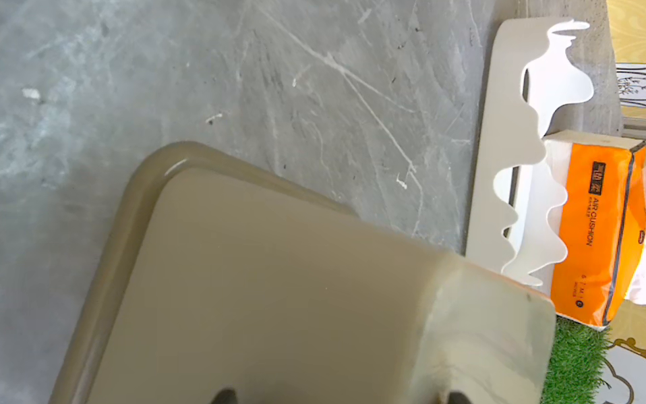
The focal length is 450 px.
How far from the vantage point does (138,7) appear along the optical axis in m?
0.13

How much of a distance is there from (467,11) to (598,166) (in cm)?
20.1

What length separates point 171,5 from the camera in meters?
0.14

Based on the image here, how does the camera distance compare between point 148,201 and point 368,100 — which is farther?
point 368,100

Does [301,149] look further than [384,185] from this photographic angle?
No

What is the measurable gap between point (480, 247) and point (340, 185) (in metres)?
0.16

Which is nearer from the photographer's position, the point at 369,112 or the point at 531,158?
the point at 369,112

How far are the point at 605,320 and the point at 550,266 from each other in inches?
2.41

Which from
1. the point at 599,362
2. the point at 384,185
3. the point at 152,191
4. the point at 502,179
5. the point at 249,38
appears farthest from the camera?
the point at 599,362

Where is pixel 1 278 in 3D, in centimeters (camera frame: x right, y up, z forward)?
(-8.1, -1.8, 11.8)

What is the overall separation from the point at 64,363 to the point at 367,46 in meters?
0.17

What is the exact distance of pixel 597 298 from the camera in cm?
41.1

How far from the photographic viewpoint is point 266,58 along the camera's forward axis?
0.546 feet

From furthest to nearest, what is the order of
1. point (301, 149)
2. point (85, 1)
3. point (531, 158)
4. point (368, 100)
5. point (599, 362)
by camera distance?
point (599, 362) > point (531, 158) > point (368, 100) > point (301, 149) > point (85, 1)

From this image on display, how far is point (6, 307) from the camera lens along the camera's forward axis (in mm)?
120

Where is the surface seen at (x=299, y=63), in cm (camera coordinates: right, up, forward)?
(-0.9, 5.3, 17.9)

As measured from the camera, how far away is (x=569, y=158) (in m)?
0.40

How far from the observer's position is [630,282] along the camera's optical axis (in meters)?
0.42

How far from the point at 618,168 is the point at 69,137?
40.9cm

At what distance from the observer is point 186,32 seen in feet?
0.46

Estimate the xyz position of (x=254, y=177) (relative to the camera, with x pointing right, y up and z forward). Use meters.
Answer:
(-0.026, 0.010, 0.172)

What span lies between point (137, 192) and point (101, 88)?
30mm

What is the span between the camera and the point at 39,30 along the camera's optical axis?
0.367ft
